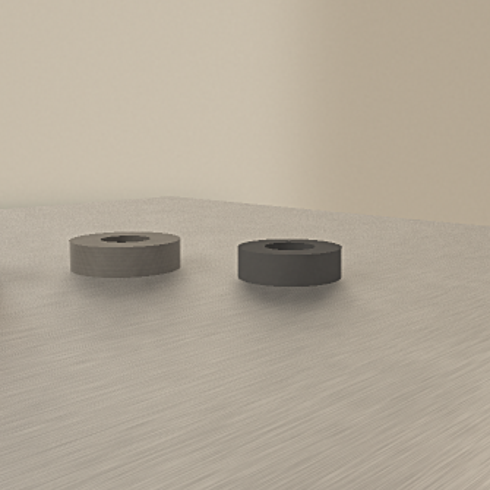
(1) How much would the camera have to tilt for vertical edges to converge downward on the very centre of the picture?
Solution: 81 deg.
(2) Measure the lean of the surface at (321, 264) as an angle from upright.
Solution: 0 deg.
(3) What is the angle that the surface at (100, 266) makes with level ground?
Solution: 90 deg.
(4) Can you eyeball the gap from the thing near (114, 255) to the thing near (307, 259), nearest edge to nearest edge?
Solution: 4 centimetres.
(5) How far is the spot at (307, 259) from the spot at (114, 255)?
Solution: 12 centimetres.
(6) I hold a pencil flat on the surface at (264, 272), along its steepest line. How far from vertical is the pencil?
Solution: 0 deg.
